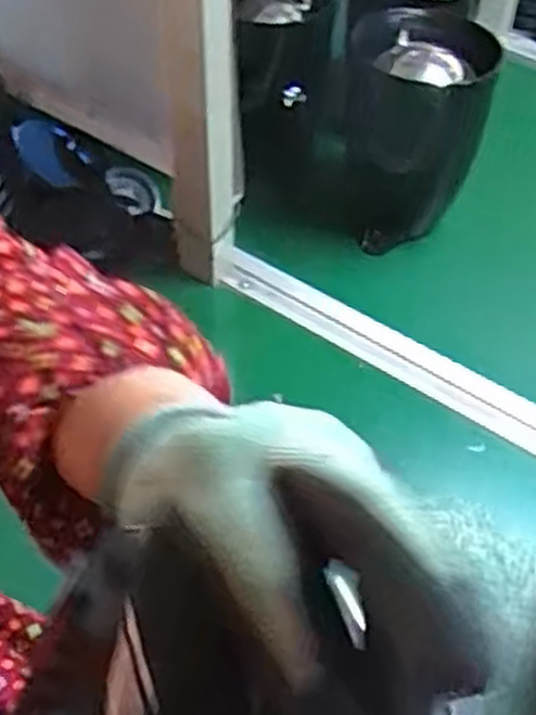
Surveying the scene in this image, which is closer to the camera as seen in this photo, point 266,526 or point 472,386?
point 266,526

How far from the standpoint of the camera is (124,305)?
0.37 meters

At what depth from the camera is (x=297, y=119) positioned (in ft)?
2.66

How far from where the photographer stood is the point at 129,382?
13.51 inches

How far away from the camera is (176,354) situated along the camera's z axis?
367mm

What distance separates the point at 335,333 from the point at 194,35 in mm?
276

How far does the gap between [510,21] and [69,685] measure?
1.01m

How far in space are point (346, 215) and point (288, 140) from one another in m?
0.09

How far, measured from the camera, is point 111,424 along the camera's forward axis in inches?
13.47

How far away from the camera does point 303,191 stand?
33.61 inches

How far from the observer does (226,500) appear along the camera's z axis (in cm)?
23.8

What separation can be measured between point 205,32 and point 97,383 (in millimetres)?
352

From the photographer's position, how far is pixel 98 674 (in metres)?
0.31

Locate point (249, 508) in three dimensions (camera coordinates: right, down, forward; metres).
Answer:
(-0.005, 0.040, 0.236)

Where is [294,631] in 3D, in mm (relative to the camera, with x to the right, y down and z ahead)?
(7, 68, 220)

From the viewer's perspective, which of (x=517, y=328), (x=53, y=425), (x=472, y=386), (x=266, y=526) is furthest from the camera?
(x=517, y=328)

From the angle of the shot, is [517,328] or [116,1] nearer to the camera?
[116,1]

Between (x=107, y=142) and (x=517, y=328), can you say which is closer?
(x=107, y=142)

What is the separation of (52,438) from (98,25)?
43.6cm

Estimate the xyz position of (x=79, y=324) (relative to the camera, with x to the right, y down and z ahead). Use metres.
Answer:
(-0.075, -0.014, 0.350)

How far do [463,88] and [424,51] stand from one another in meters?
0.07

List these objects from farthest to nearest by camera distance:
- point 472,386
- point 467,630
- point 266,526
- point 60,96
point 60,96, point 472,386, point 266,526, point 467,630

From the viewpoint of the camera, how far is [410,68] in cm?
74.1
